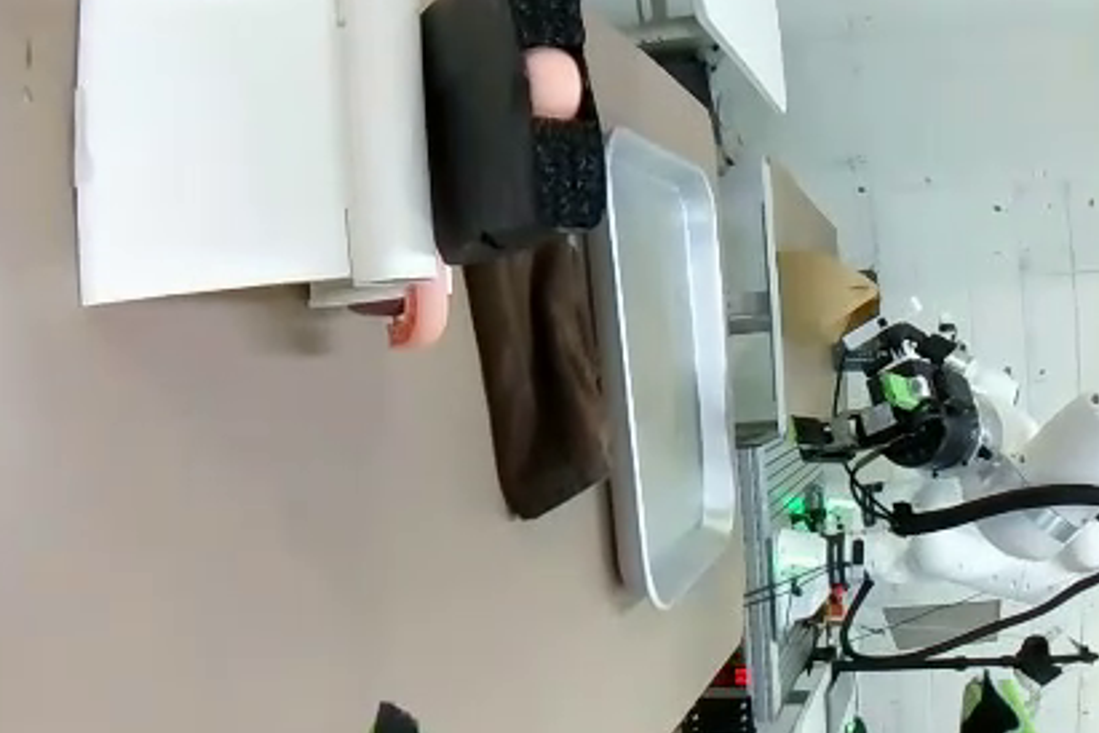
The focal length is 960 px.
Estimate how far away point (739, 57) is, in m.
1.309
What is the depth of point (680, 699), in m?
0.859
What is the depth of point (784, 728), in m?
2.331
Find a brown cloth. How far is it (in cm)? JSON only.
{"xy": [530, 303], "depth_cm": 55.6}
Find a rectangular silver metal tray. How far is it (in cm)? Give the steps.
Position in the image: (656, 247)
Edge pixels: (645, 140), (684, 594)
Span in pixels = √((684 − 645)² + (594 − 140)²) = 456 px
True span ≈ 37.2 cm
Distance = focal length × true span ÷ span in pixels = 960 × 37.2 ÷ 456 = 78.3 cm
